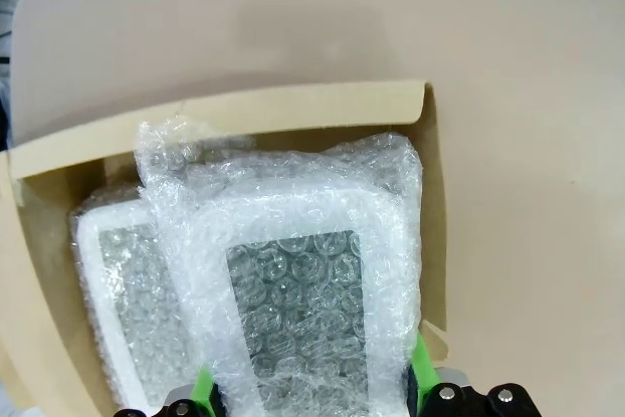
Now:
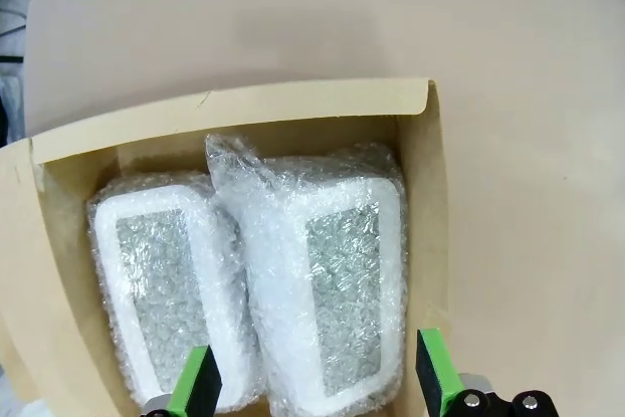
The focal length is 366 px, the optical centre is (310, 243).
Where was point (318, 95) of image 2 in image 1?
[298, 103]
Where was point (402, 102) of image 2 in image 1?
[394, 110]
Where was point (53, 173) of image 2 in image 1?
[33, 186]
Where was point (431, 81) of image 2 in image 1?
[428, 85]
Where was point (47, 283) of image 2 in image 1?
[32, 298]
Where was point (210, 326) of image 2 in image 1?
[194, 343]
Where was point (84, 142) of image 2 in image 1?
[59, 155]
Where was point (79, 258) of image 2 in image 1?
[63, 272]
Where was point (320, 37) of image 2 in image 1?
[308, 38]
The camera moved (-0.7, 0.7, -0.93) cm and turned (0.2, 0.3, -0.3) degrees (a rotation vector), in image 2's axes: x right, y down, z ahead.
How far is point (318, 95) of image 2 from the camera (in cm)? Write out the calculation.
Same point in image 1: (298, 103)
Lens distortion: too large to triangulate
Estimated depth: about 12.2 cm
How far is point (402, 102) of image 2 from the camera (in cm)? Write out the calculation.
Same point in image 1: (394, 110)
Lens distortion: too large to triangulate
Estimated depth: about 12.2 cm
